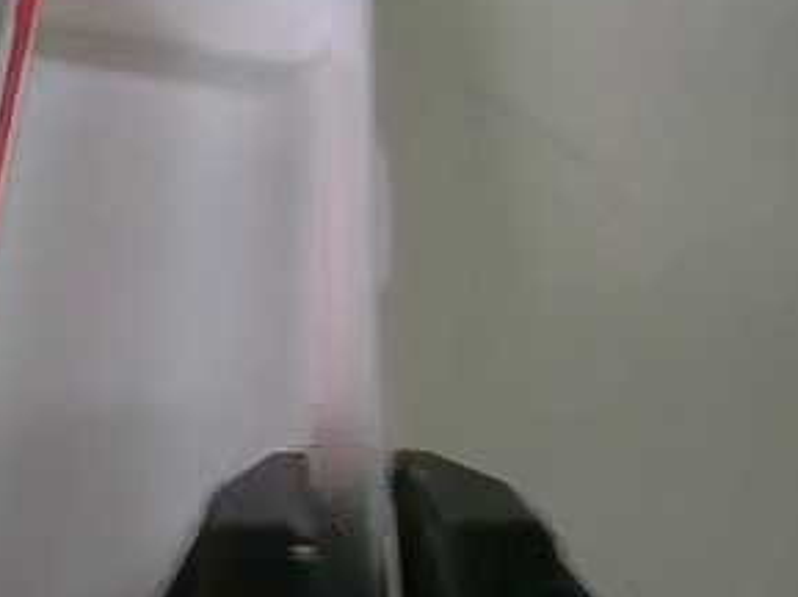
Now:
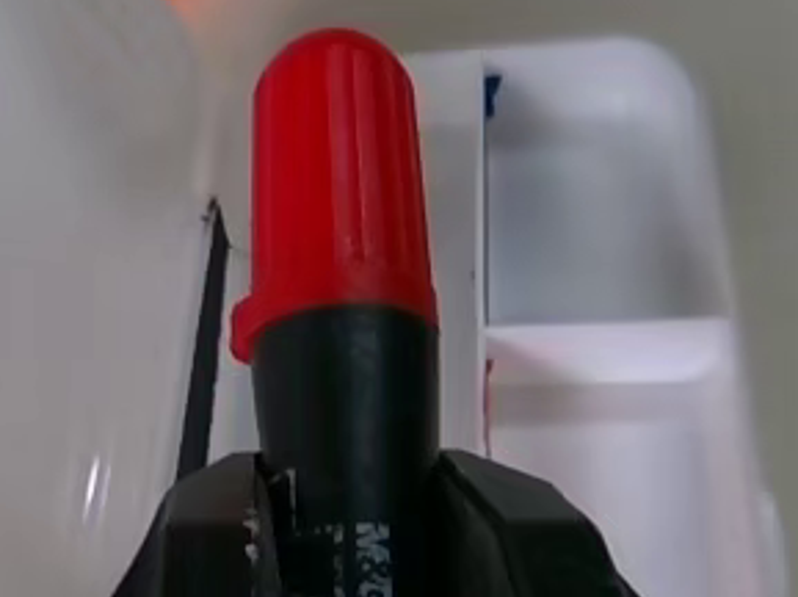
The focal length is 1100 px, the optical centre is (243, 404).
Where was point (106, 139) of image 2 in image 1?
out of view
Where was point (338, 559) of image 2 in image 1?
moved
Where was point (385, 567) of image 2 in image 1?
moved
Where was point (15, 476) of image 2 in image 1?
out of view
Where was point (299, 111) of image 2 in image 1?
out of view
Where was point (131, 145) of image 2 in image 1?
out of view
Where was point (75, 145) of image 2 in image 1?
out of view
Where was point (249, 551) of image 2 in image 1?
on the gripper
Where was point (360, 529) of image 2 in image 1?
moved
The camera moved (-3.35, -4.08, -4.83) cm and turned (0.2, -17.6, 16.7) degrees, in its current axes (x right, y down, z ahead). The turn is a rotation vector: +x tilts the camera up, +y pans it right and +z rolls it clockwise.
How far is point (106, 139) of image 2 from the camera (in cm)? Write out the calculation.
Same point in image 1: out of view, so can't triangulate
Depth ≈ 18.4 cm
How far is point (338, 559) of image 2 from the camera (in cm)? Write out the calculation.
Same point in image 1: it moved, so can't triangulate
Depth ≈ 8.9 cm
